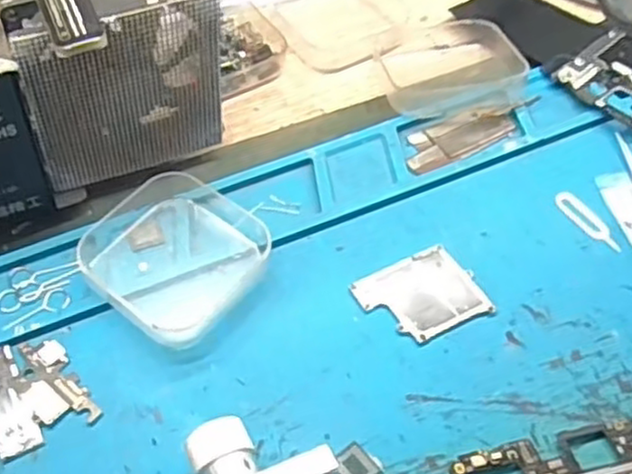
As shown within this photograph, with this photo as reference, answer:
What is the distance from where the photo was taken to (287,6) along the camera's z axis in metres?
0.395

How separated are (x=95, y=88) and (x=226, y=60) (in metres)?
0.100

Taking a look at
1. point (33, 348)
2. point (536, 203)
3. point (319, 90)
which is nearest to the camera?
point (33, 348)

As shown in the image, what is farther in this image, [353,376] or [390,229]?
[390,229]

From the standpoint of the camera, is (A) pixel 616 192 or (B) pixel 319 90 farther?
(B) pixel 319 90

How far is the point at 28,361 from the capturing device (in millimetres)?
258

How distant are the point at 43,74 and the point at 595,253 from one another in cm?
22.8

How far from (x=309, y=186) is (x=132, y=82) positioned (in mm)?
91

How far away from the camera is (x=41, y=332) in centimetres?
26.5

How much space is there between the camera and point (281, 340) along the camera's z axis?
0.902 ft

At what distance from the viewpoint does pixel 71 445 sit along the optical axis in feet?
0.797

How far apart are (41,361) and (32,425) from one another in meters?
0.024

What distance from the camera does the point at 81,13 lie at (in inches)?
9.50

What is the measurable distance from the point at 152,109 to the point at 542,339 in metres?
0.176

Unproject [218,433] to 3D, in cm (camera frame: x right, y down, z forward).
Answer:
(-3.2, 6.3, 23.0)

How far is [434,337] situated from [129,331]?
0.116 m

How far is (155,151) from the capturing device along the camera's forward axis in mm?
308

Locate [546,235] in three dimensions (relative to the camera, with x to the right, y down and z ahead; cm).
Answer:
(9.3, -0.1, 31.3)

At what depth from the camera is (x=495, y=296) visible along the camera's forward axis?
0.292 metres

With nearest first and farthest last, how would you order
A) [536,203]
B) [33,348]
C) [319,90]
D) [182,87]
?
[33,348] → [182,87] → [536,203] → [319,90]

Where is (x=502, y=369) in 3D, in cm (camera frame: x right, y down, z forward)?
(6.6, 4.8, 27.5)

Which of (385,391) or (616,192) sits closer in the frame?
(385,391)

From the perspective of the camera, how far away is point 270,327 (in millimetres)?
278
